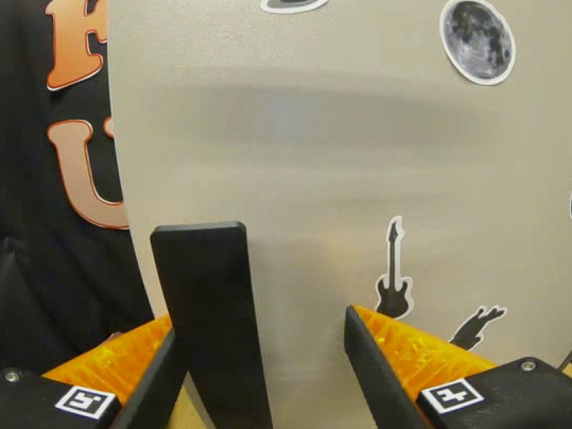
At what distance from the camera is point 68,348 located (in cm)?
84.6

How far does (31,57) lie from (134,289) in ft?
2.482

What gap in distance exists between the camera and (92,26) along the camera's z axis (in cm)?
62.3

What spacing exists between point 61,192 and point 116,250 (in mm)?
218

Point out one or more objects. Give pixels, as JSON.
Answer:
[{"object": "black upright handle", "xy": [212, 321]}, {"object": "shoe cabinet door", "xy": [366, 124]}]

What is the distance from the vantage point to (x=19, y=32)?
0.620 meters

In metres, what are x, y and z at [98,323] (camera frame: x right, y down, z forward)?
(-0.526, 0.378, 0.852)

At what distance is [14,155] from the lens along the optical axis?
0.707m

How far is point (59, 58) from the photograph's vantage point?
2.116 feet

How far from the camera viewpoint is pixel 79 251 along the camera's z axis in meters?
0.781

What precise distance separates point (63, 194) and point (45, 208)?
8.3 centimetres

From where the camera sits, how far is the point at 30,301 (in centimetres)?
78.5

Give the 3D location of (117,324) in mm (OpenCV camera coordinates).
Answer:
(-462, 370, 852)

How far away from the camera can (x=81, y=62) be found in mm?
646

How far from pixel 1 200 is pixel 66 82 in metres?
0.426
